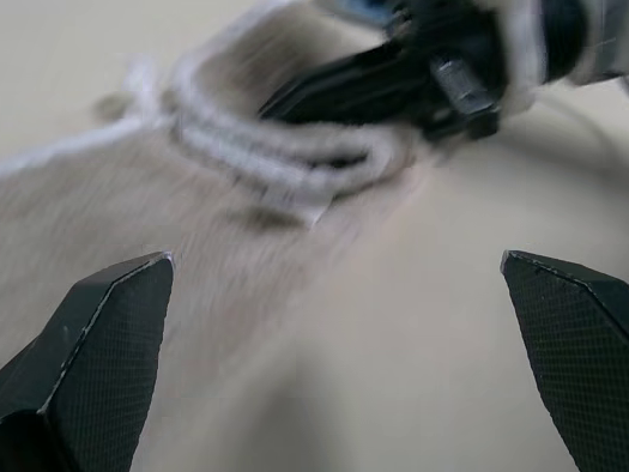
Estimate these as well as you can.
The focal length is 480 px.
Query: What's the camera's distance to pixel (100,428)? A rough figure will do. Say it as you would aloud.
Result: Six centimetres.
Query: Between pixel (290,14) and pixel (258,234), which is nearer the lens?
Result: Pixel (258,234).
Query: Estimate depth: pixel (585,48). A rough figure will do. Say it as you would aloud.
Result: Twenty centimetres.
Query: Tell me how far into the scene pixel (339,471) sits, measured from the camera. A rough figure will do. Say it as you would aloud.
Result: Twelve centimetres.
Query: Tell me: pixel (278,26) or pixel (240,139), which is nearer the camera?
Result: Pixel (240,139).
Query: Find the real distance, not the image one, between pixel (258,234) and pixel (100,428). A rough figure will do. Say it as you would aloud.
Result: Ten centimetres.
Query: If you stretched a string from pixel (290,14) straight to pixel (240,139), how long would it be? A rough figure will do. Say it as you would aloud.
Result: Nine centimetres.
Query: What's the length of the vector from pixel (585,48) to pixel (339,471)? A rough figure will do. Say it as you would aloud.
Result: Twenty centimetres.
